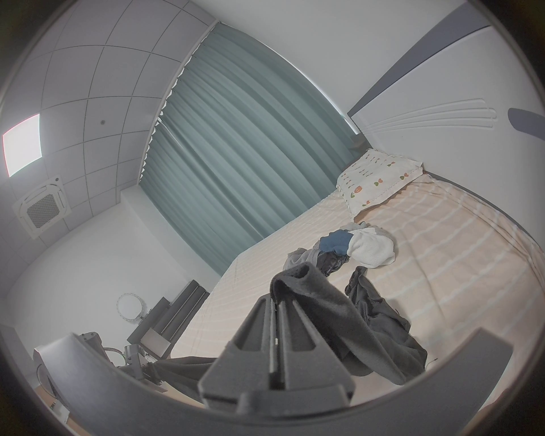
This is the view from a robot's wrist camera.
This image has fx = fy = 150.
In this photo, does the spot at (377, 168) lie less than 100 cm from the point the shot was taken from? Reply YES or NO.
YES
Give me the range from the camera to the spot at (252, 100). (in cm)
Somewhere near 132.8 cm.
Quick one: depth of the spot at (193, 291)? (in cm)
I'd say 242.6 cm.
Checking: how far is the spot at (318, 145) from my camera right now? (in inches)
Close to 54.5 in.
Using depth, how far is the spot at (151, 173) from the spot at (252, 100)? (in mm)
That's roughly 2315 mm.
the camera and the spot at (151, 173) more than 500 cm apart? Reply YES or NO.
NO
